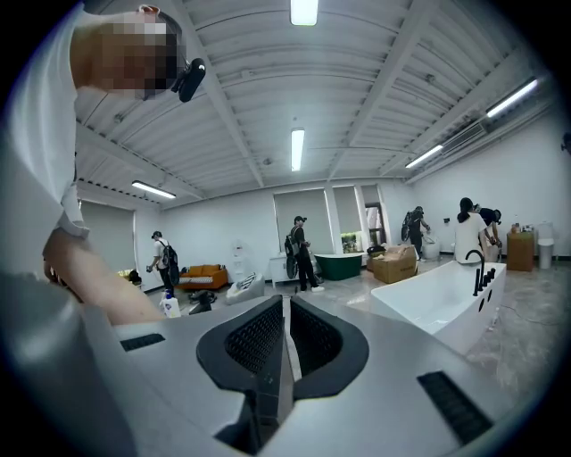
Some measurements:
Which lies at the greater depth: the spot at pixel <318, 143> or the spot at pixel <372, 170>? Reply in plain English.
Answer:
Between the spot at pixel <318, 143> and the spot at pixel <372, 170>, the one lying at greater depth is the spot at pixel <372, 170>.
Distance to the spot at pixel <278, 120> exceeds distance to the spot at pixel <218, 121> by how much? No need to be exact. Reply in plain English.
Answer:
The spot at pixel <278, 120> is farther from the camera than the spot at pixel <218, 121> by 0.2 m.
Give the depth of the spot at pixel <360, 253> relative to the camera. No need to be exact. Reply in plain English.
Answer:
The spot at pixel <360, 253> appears at a camera distance of 3.4 m.
